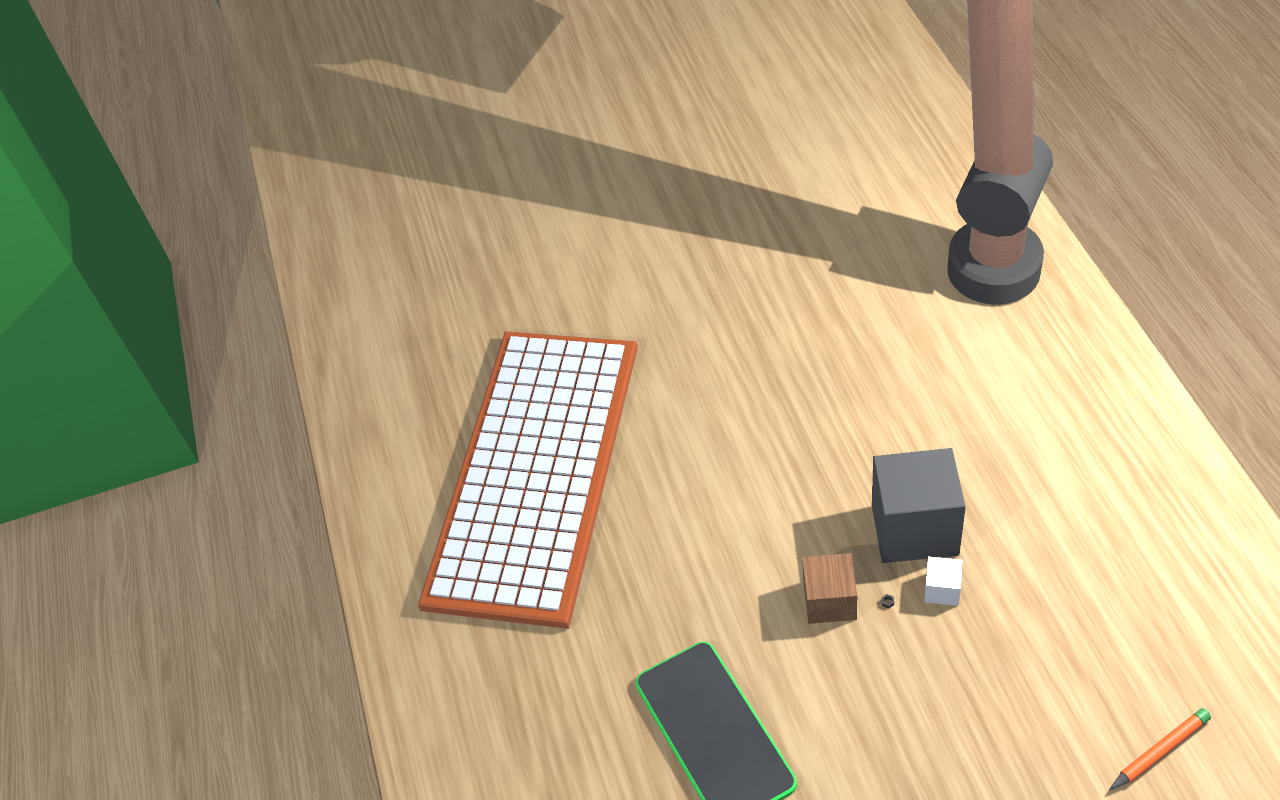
### How far into the scene is the spot at pixel (665, 477), counting from the camera?
A: 2.65 meters
B: 1.26 meters
B

### I'd like to know which is nearer the camera: the spot at pixel (466, 580) or the spot at pixel (213, 363).
A: the spot at pixel (466, 580)
B: the spot at pixel (213, 363)
A

### Work out how far the phone at (714, 728) is from the camera's viewpoint.
A: 7.11 meters
B: 3.82 meters
C: 1.10 meters
D: 2.05 meters
C

### Which would the camera see as farther away: the spot at pixel (405, 215) or the spot at pixel (542, 513)?
A: the spot at pixel (542, 513)
B: the spot at pixel (405, 215)
B

### Say the depth of the block at (917, 505).
A: 1.68 meters
B: 2.52 meters
C: 0.75 meters
D: 1.12 meters
D

### Measure how far the block at (917, 505) and the phone at (714, 728) are from each other.
A: 0.24 meters
B: 0.46 meters
A

### Pick the nearer of the spot at pixel (719, 88) and the spot at pixel (230, 145).
A: the spot at pixel (230, 145)
B: the spot at pixel (719, 88)
B

### What's the length of the vector from the spot at pixel (542, 513) to the spot at pixel (466, 580)?
A: 0.09 meters
B: 0.17 meters
C: 0.33 meters
A

